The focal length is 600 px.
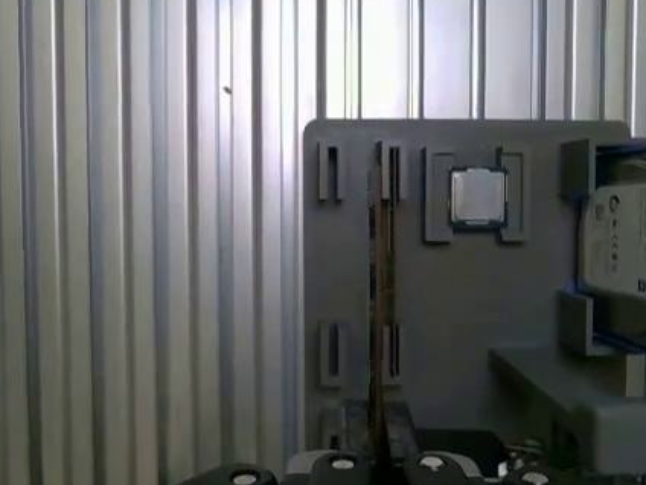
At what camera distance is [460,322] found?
1.230ft

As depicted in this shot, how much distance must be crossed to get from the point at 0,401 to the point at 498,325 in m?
0.32

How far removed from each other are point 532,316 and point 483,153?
10.7 centimetres

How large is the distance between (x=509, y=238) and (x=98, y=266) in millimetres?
252

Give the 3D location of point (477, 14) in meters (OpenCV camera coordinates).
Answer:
(0.097, -0.142, 0.372)

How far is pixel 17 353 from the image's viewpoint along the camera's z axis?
14.67 inches

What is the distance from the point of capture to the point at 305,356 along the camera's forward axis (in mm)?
375

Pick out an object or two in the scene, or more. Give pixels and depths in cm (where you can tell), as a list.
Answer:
- ram [378, 302]
- plate [451, 319]: 37.4 cm

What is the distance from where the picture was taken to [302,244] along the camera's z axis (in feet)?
1.22

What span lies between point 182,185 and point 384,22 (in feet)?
0.53

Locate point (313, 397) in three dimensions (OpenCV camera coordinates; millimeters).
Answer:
(-6, 96, 377)

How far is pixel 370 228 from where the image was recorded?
0.37 m

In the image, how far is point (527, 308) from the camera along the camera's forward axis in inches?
14.81

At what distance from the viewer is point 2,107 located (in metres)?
0.36

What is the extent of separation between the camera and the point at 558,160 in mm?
370
